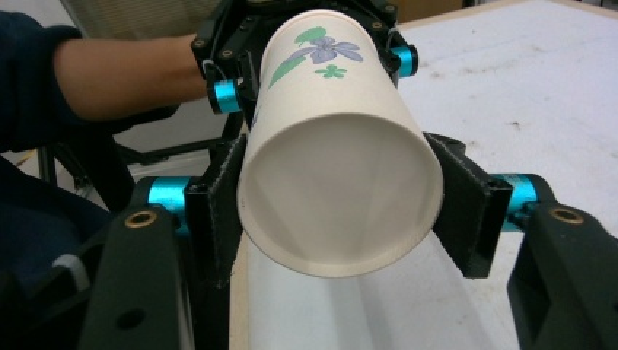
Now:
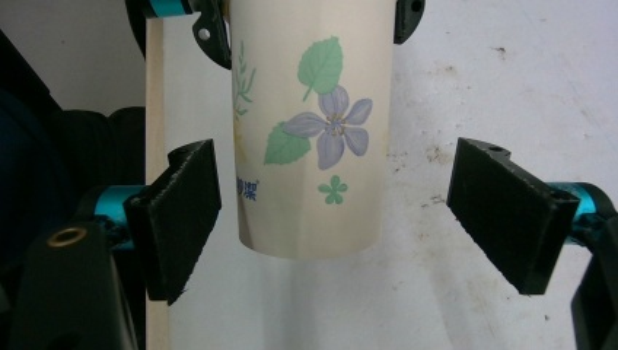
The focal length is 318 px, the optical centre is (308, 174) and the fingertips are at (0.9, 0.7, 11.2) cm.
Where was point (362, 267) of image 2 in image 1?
[423, 305]
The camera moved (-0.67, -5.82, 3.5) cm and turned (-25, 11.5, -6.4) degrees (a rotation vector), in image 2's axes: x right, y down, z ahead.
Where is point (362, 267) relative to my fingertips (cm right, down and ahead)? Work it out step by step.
Match in image 1: (423, 305)
Lens distortion: small
Without the rotation = (423, 305) rotated by (25, -11.5, 6.4) degrees = (342, 164)
Parallax in y = 164 - 267 = -103 px
Pixels from centre = 164 - 174 = -10 px
Depth = (focal length × move down - pixels from centre × move ahead) / parallax = (318 × (-5.82) - (-10) × 3.5) / (-103) = (-1850.76 - (-35)) / (-103) = -1815.76 / (-103) = 17.6 cm
Right of the camera = (x - centre x) × depth / focal length = (362 - 308) × 17.6 / 318 = 3.0 cm
Down from the camera = (y - centre y) × depth / focal length = (267 - 174) × 17.6 / 318 = 5.1 cm
From the fingertips = (right, down, depth) - fingertips = (3.0, 5.1, 17.6) - (0.9, 0.7, 11.2) = (2.1, 4.4, 6.4) cm
Would the fingertips close on that exact spot? no
